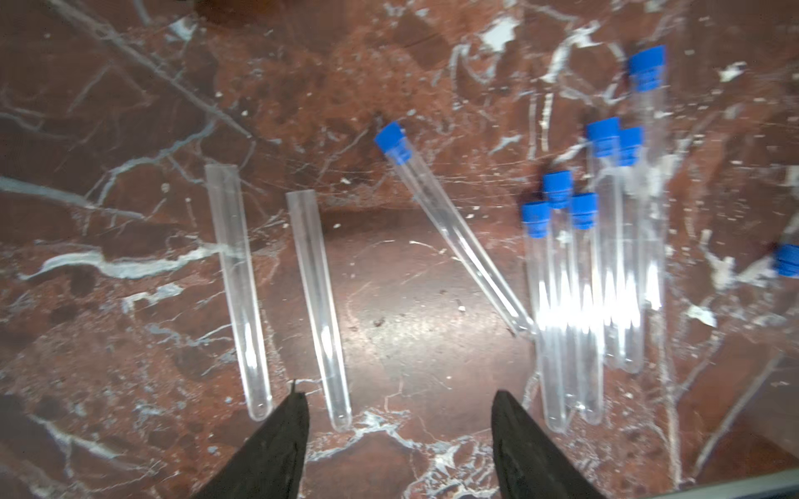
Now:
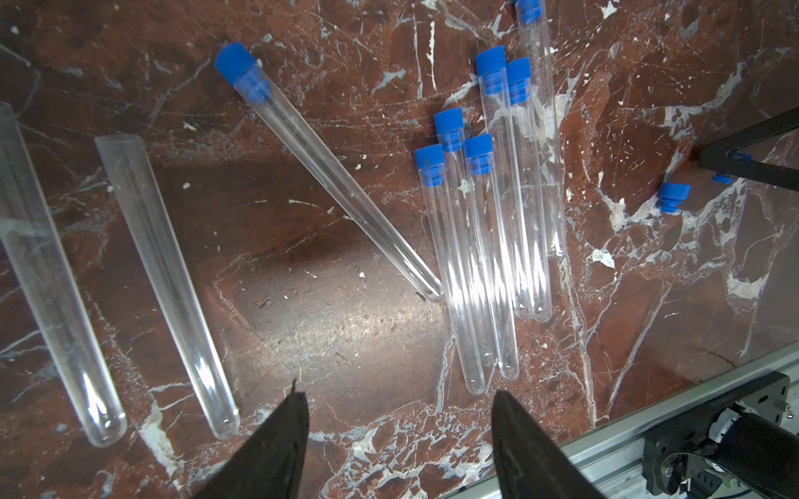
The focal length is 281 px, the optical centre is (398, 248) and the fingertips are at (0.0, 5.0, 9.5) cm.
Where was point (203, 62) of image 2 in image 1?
[362, 132]
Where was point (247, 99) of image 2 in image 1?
[392, 161]
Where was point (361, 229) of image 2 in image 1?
[466, 269]
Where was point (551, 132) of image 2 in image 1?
[656, 190]
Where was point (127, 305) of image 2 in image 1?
[284, 313]
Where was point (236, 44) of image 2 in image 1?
[394, 122]
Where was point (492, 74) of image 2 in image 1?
[605, 141]
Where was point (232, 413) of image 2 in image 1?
[346, 411]
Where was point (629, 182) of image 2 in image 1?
[739, 241]
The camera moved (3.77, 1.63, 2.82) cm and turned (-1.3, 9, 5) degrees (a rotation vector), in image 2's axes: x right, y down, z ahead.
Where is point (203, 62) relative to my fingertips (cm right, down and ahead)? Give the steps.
Same point in image 1: (362, 132)
Lens distortion: small
With the camera's turn undone = (362, 132) rotated by (1.3, -9, -5) degrees = (304, 126)
Disparity in x = 304 - 203 = 101 px
Pixels from centre = 304 - 398 = -94 px
Depth = (focal length · move right - pixels from centre · move ahead) / disparity = (281 · 3.77 - (-94) · 2.82) / 101 = (1059.37 - (-265.08)) / 101 = 1324.45 / 101 = 13.1 cm
Right of the camera ≈ -9.1 cm
Down from the camera ≈ -8.1 cm
Offset = (right, down, depth) - fingertips = (-9.1, -8.1, 13.1) - (0.0, 5.0, 9.5) = (-9.1, -13.1, 3.6) cm
Between the fingers? no
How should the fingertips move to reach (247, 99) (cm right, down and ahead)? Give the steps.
Same point in image 1: (392, 161)
Lens distortion: small
With the camera's turn undone = (392, 161) rotated by (1.3, -9, -5) degrees = (339, 155)
Disparity in x = 339 - 247 = 92 px
Pixels from centre = 339 - 398 = -59 px
Depth = (focal length · move right - pixels from centre · move ahead) / disparity = (281 · 3.77 - (-59) · 2.82) / 92 = (1059.37 - (-166.38)) / 92 = 1225.75 / 92 = 13.3 cm
Right of the camera ≈ -7.1 cm
Down from the camera ≈ -6.7 cm
Offset = (right, down, depth) - fingertips = (-7.1, -6.7, 13.3) - (0.0, 5.0, 9.5) = (-7.1, -11.7, 3.8) cm
Between the fingers? no
